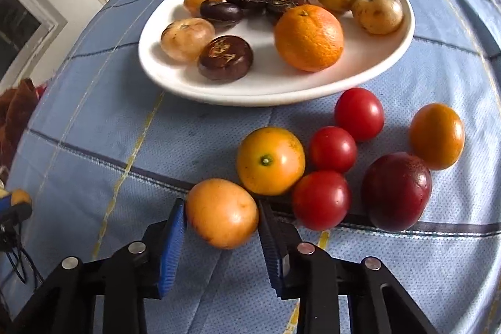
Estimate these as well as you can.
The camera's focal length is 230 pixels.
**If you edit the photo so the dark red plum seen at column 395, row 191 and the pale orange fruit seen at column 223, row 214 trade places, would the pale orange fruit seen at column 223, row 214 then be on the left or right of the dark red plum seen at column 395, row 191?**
Right

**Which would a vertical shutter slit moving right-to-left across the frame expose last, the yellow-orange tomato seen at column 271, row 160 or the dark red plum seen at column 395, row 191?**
The yellow-orange tomato

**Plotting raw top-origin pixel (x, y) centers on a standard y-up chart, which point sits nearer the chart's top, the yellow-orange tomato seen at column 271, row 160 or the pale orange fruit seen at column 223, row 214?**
The pale orange fruit

